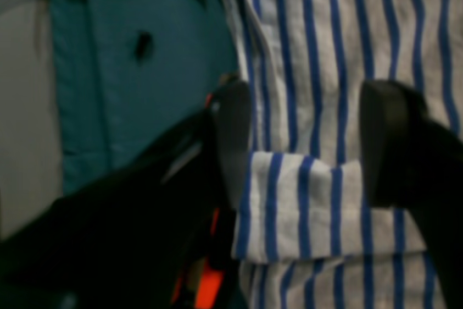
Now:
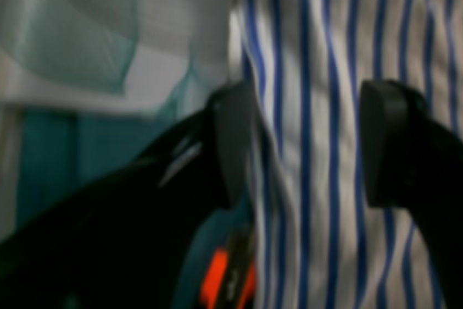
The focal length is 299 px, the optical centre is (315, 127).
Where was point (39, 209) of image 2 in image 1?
[69, 71]
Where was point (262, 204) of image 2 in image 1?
[242, 52]
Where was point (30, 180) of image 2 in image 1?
[60, 49]
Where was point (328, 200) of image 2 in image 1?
[301, 44]
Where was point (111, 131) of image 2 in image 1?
[114, 4]
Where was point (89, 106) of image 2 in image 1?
out of view
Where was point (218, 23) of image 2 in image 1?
out of view
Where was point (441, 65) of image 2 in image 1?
out of view
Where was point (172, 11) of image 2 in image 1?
out of view
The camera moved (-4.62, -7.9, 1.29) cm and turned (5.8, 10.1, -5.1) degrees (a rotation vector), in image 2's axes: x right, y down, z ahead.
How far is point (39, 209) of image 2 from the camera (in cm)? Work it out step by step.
In image 1: (69, 71)
Lens distortion: small
Corrected for the turn = (69, 71) rotated by (-5.8, -10.1, 5.1) degrees = (-23, 67)
Parallax in y = 67 - 209 = -142 px
Pixels from centre = 67 - 127 = -60 px
Depth = (focal length * move down - pixels from centre * move ahead) / parallax = (299 * (-7.9) - (-60) * 1.29) / (-142) = (-2362.1 - (-77.4)) / (-142) = -2284.7 / (-142) = 16.1 cm
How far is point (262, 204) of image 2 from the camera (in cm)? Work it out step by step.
In image 1: (242, 52)
Lens distortion: small
Corrected for the turn = (242, 52) rotated by (-5.8, -10.1, 5.1) degrees = (191, 71)
Parallax in y = 71 - 204 = -133 px
Pixels from centre = 71 - 127 = -56 px
Depth = (focal length * move down - pixels from centre * move ahead) / parallax = (299 * (-7.9) - (-56) * 1.29) / (-133) = (-2362.1 - (-72.24)) / (-133) = -2289.86 / (-133) = 17.2 cm
